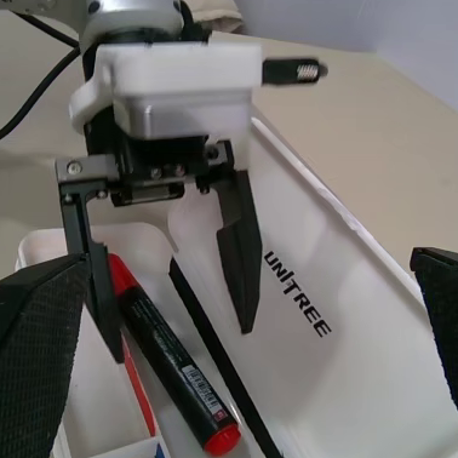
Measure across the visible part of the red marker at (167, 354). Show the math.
Actual size ~ 1.7 cm
Edges: (151, 365), (181, 345)
Size in pixels = sqrt((181 - 151)**2 + (365 - 345)**2) = 36 px
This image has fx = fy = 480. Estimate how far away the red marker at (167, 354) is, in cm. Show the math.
Depth = focal length * actual size / size in pixels = 480 * 1.7 / 36 = 22.7 cm
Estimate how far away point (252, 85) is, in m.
0.149
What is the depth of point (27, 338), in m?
0.070
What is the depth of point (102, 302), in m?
0.196
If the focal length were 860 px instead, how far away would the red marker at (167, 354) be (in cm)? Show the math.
Depth = focal length * actual size / size in pixels = 860 * 1.7 / 36 = 40.6 cm
